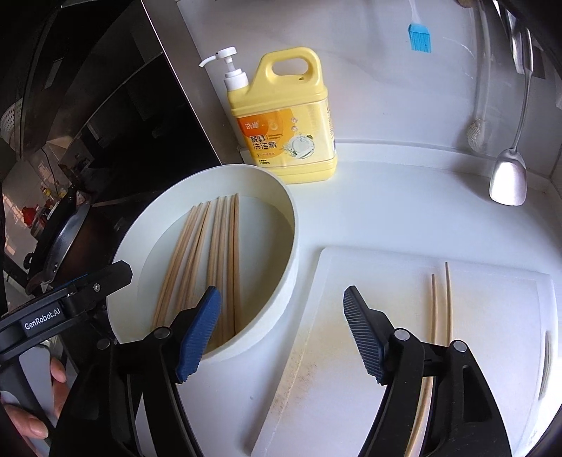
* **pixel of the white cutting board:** (351, 387)
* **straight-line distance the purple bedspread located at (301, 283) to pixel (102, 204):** no purple bedspread in view
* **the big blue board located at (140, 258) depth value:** no big blue board in this image
